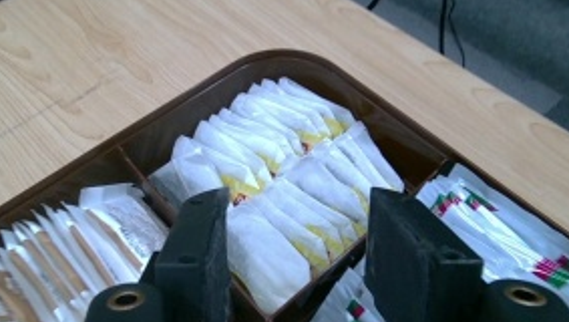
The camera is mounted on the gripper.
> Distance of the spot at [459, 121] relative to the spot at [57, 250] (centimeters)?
27.5 cm
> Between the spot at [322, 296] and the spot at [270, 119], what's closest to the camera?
The spot at [322, 296]
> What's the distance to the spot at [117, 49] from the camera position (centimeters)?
36.4 cm
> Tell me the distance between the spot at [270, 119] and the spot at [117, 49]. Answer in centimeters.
17.4 cm
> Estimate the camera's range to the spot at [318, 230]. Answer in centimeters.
23.4 cm
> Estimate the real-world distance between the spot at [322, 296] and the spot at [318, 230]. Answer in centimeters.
3.8 cm
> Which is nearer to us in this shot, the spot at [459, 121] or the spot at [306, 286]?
The spot at [306, 286]
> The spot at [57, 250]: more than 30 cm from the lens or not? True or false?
False
